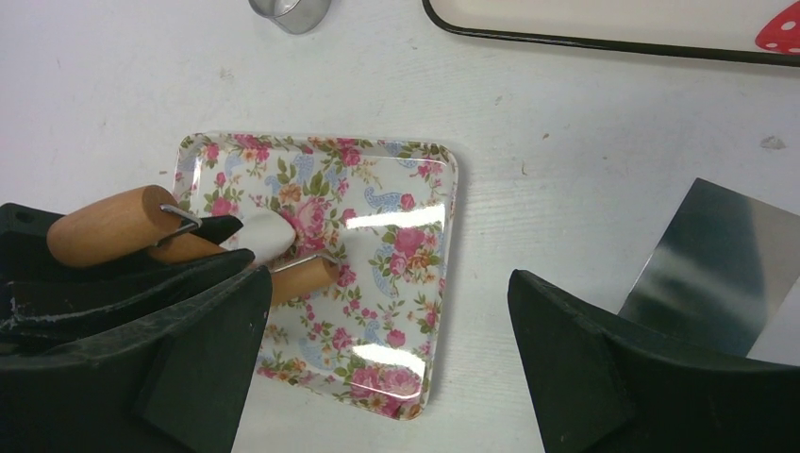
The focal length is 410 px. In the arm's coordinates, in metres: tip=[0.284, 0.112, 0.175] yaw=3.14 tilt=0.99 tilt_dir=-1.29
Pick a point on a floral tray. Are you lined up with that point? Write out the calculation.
Floral tray: pixel (362, 192)
Where the gripper would land, going straight down: (482, 262)
Error right in the picture ≈ -0.100 m
Error up in the picture ≈ 0.058 m
Picture right, in the arm's axes = (cos(yaw), sin(yaw)) = (cos(3.14), sin(3.14)) = (-1.000, 0.002)
Picture up, in the arm's axes = (-sin(yaw), cos(yaw)) = (-0.002, -1.000)
Move = error right · picture right + error up · picture up = -0.100 · (-1.000, 0.002) + 0.058 · (-0.002, -1.000) = (0.100, -0.058) m
Goal = tip + move = (0.284, 0.112) + (0.100, -0.058) = (0.384, 0.054) m
Distance to move = √(0.100² + (-0.058)²) = 0.116 m
Lined up (within 0.02 m)? 0.116 ≥ 0.02, so no
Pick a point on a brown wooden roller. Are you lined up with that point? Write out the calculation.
Brown wooden roller: pixel (124, 222)
Where the gripper would land, going straight down: (482, 262)
Error right in the picture ≈ -0.140 m
Error up in the picture ≈ 0.023 m
Picture right, in the arm's axes = (cos(yaw), sin(yaw)) = (cos(3.14), sin(3.14)) = (-1.000, 0.002)
Picture up, in the arm's axes = (-sin(yaw), cos(yaw)) = (-0.002, -1.000)
Move = error right · picture right + error up · picture up = -0.140 · (-1.000, 0.002) + 0.023 · (-0.002, -1.000) = (0.140, -0.023) m
Goal = tip + move = (0.284, 0.112) + (0.140, -0.023) = (0.424, 0.089) m
Distance to move = √(0.140² + (-0.023)²) = 0.142 m
Lined up (within 0.02 m)? 0.142 ≥ 0.02, so no
